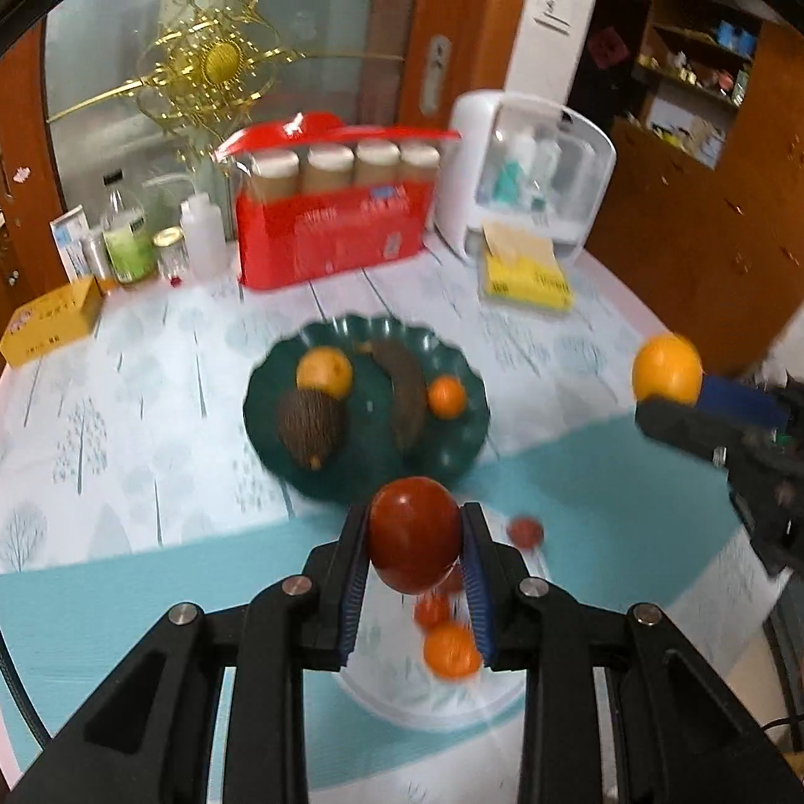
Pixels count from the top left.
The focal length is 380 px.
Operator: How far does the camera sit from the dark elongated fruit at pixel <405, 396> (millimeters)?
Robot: Looks like 360 mm.
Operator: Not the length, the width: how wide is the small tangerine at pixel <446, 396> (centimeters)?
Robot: 4 cm, roughly.
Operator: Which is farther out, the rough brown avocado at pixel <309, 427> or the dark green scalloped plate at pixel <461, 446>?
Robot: The dark green scalloped plate is farther.
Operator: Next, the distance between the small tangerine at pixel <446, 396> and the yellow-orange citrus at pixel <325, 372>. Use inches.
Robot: Roughly 5 in.
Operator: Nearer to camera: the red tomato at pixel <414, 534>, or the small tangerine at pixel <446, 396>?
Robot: Closer: the red tomato
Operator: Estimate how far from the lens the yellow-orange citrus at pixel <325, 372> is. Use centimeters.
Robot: 34 cm or so.
